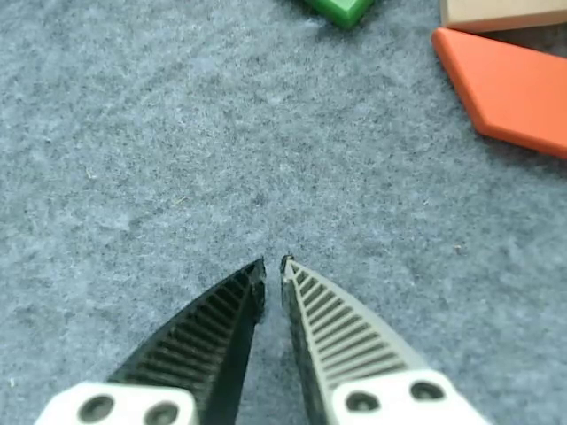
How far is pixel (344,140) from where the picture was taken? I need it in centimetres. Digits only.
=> 13.0
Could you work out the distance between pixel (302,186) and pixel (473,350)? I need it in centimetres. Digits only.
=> 7.2
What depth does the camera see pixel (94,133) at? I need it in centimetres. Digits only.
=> 14.7
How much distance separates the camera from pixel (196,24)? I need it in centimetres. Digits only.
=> 14.1
